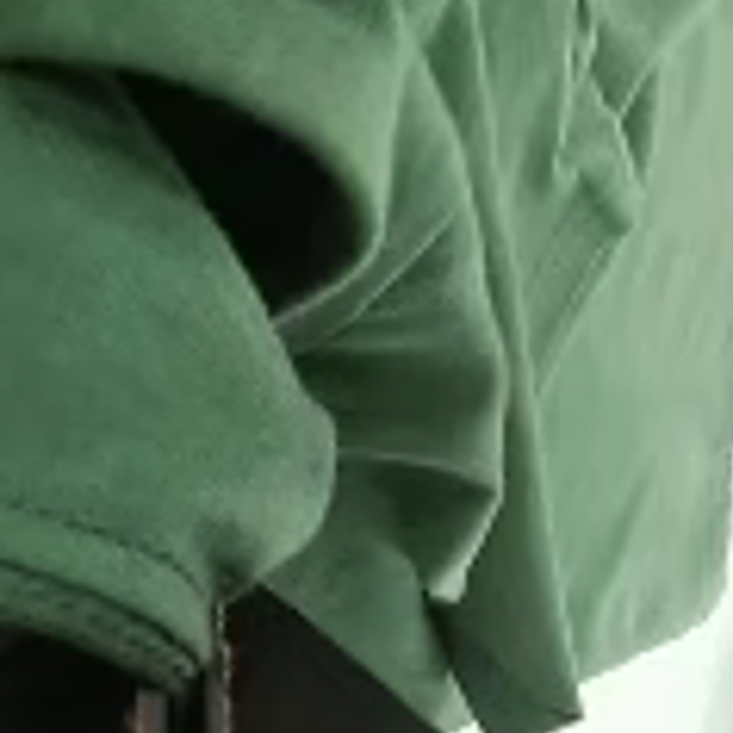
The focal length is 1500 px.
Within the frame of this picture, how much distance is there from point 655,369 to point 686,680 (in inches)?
7.63

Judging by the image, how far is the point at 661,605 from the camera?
0.536 meters

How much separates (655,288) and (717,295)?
0.206 ft

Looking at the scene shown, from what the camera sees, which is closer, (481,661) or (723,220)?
(481,661)

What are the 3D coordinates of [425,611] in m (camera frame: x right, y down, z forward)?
(0.013, 0.055, 0.338)

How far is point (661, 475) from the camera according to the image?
1.674 feet

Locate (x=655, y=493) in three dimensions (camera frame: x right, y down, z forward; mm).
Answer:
(95, 42, 509)

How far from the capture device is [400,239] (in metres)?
0.216

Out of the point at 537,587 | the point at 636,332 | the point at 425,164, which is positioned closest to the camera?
the point at 425,164

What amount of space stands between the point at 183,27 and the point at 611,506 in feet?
1.149

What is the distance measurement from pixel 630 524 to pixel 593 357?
0.079 metres

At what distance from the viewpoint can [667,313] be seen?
1.604ft

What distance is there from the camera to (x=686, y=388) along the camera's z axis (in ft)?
1.700

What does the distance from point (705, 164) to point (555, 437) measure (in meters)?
0.123

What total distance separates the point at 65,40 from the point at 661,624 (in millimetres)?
442

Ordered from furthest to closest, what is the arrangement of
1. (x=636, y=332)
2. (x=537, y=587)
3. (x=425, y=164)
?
(x=636, y=332)
(x=537, y=587)
(x=425, y=164)

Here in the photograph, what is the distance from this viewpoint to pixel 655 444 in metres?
0.500

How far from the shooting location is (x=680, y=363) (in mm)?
507

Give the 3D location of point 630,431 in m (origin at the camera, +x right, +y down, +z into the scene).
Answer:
(0.082, 0.020, 0.476)

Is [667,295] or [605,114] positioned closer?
[605,114]

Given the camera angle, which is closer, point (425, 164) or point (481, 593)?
point (425, 164)

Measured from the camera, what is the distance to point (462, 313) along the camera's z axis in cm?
23.7

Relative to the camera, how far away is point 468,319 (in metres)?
0.238
